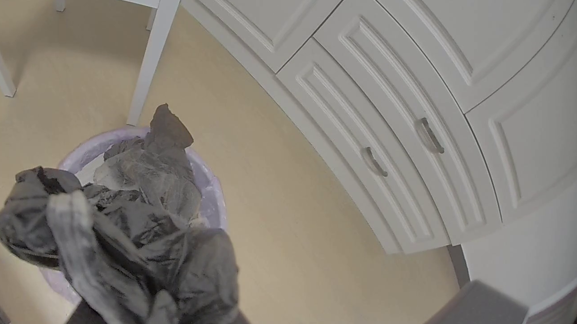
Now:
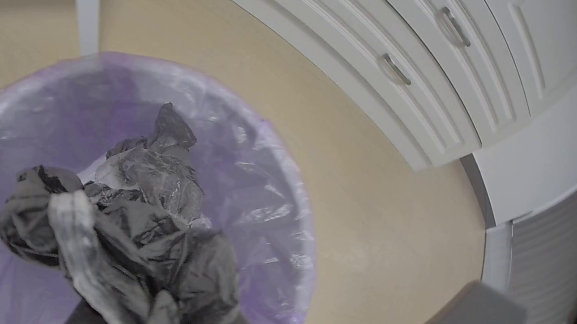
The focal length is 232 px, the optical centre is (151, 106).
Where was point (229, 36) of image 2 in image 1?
[242, 109]
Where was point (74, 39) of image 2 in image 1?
[127, 88]
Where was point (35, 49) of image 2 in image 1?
[97, 88]
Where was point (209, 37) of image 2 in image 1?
[225, 107]
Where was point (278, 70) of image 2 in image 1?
[275, 143]
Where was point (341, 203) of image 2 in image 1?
[298, 260]
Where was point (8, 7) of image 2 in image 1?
[82, 49]
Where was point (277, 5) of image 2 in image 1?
[287, 91]
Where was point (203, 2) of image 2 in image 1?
[229, 77]
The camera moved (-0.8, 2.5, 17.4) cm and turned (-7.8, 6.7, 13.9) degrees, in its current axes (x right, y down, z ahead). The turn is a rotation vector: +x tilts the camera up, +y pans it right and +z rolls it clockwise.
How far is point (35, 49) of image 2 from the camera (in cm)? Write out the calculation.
Same point in image 1: (97, 88)
Lens distortion: too large to triangulate
Depth ≈ 41.6 cm
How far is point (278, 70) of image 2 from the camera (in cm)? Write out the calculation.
Same point in image 1: (275, 143)
Lens distortion: too large to triangulate
Depth ≈ 52.7 cm
